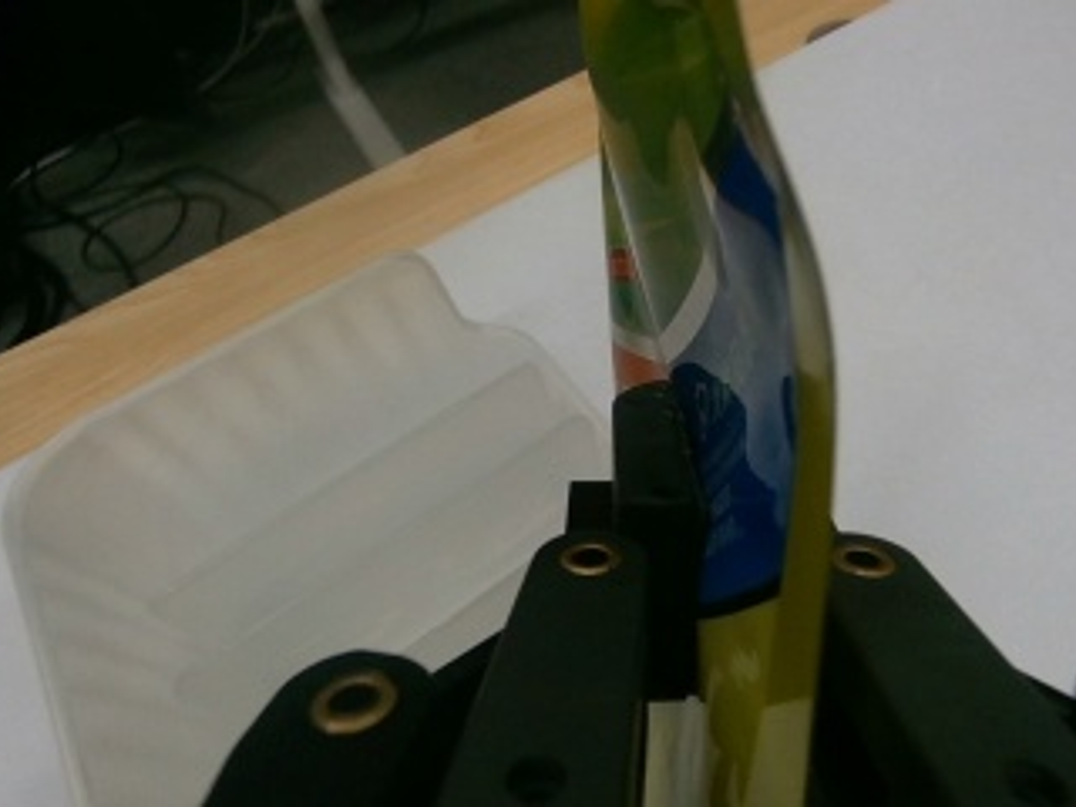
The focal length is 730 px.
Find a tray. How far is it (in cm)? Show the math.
Location: (287, 489)
Edges: (41, 671), (559, 371)
Size in pixels = sqrt((559 - 41)^2 + (671 - 371)^2) = 599 px
True size: about 18.6 cm
Depth = focal length * true size / size in pixels = 730 * 18.6 / 599 = 22.7 cm
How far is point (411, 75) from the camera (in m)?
1.51
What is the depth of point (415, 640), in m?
0.24
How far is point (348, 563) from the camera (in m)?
0.25
